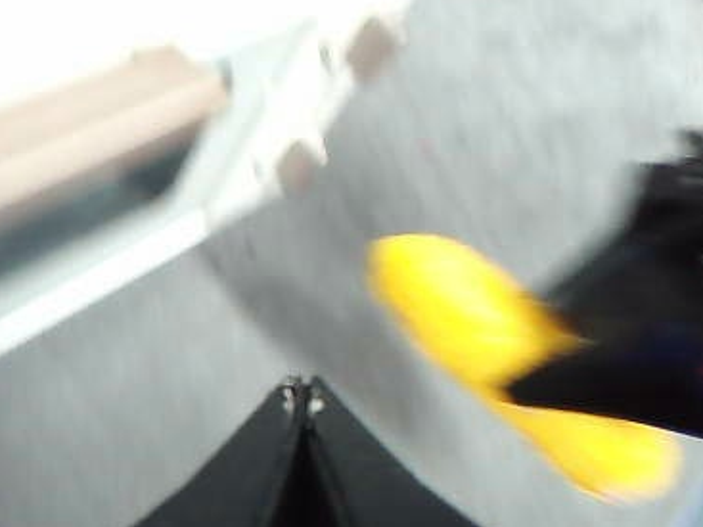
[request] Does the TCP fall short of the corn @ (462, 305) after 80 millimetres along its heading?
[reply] Yes
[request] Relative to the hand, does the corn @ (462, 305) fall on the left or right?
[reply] right
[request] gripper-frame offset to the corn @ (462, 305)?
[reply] 55 millimetres right, 58 millimetres down, 167 millimetres forward
